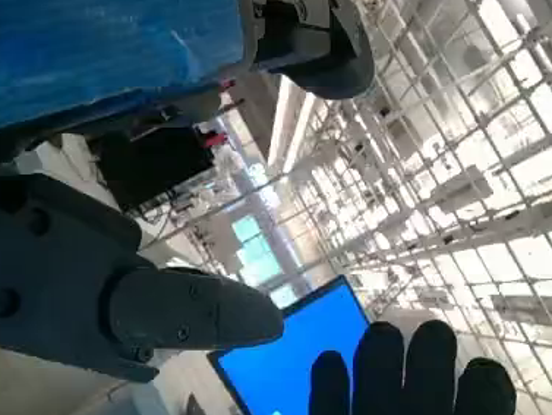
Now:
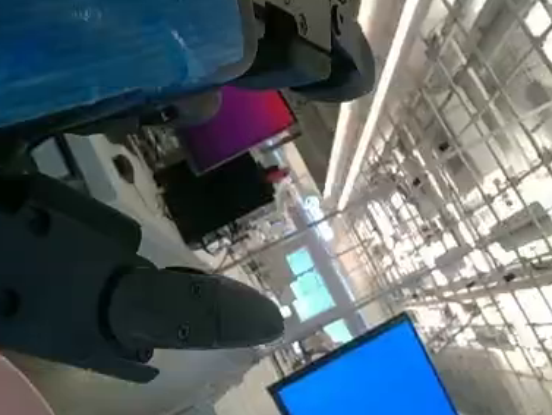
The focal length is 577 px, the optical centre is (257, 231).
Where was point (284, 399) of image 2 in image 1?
[225, 366]
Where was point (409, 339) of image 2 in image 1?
[348, 301]
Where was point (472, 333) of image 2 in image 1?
[414, 294]
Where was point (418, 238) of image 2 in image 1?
[361, 203]
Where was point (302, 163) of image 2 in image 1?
[246, 131]
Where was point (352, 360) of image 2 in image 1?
[293, 324]
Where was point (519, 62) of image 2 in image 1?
[456, 26]
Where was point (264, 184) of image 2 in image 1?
[203, 149]
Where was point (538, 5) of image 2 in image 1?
out of view
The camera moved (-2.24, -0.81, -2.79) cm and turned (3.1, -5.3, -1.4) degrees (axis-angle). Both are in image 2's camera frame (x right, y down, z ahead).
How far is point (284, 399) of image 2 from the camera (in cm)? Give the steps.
Match in image 1: (225, 366)
Lens distortion: small
Without the rotation = (225, 366) rotated by (-3.1, 5.3, 1.4) degrees = (275, 399)
Shift in x = 275 - 284 = -9 px, too small to triangulate
Estimated depth ≈ 116.7 cm
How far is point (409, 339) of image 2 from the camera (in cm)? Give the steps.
Match in image 1: (348, 301)
Lens distortion: small
Without the rotation = (348, 301) rotated by (-3.1, 5.3, 1.4) degrees = (402, 338)
Shift in x = 402 - 409 = -7 px, too small to triangulate
Estimated depth ≈ 117.7 cm
